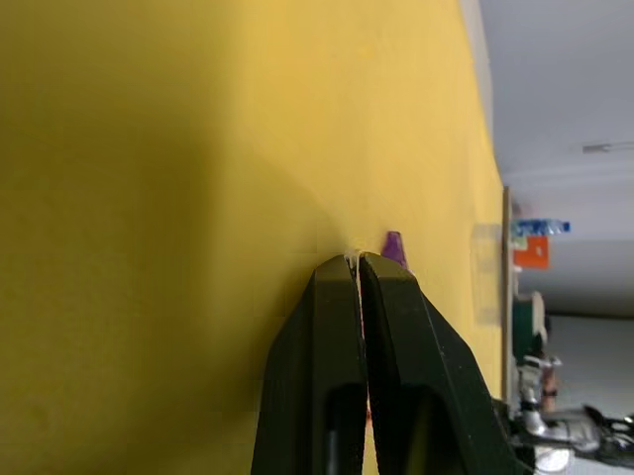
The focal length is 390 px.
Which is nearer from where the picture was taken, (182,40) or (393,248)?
(182,40)

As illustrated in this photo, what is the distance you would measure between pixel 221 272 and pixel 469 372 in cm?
4.5

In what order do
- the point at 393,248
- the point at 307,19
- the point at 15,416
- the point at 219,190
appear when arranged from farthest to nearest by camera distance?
the point at 393,248 > the point at 307,19 > the point at 219,190 > the point at 15,416

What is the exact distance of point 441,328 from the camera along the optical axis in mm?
70

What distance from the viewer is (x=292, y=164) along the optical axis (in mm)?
89

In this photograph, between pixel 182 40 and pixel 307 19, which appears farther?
pixel 307 19

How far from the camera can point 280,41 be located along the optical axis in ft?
0.279

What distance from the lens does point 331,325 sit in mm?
66

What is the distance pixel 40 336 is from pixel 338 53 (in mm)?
96

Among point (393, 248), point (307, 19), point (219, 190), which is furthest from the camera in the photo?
point (393, 248)

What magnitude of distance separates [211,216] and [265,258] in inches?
0.65

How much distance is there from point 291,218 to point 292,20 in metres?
0.046

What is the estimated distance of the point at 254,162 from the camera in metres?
0.078

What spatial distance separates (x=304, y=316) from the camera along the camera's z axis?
74 mm

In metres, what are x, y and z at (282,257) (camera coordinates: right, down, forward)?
(-0.008, 0.005, 0.085)

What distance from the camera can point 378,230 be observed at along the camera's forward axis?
0.132m

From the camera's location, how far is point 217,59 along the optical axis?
0.070m

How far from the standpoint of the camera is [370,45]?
12.7 centimetres

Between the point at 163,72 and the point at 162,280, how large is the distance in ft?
0.110

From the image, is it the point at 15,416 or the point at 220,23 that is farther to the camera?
the point at 220,23

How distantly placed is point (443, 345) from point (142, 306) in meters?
0.049

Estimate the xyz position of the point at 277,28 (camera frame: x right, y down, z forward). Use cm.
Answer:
(-0.9, -4.6, 8.4)

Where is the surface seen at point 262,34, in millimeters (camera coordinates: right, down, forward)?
(-12, -42, 80)
